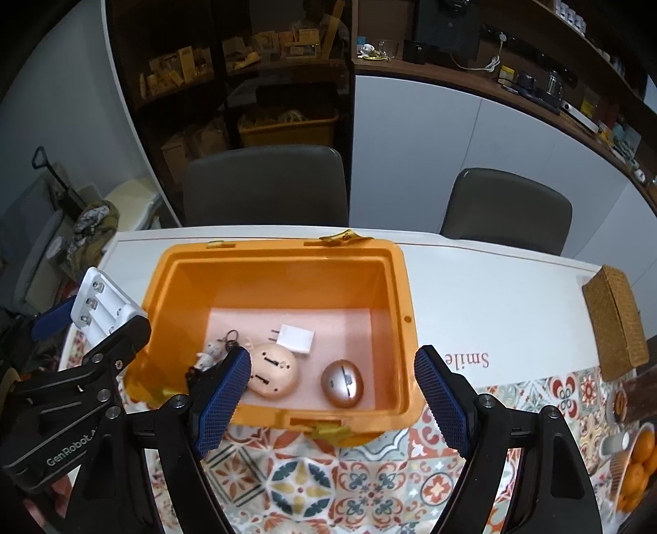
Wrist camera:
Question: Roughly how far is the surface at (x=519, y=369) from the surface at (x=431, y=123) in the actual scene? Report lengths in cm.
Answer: About 70.2 cm

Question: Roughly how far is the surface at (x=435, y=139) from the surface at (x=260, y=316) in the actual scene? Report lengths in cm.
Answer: About 73.6 cm

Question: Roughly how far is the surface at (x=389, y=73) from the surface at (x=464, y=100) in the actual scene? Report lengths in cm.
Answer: About 24.4 cm

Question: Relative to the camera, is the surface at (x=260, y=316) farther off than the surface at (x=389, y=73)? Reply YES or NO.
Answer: NO

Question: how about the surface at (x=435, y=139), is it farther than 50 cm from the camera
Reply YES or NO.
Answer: YES

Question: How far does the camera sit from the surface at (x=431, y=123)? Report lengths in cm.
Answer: About 62.1 cm

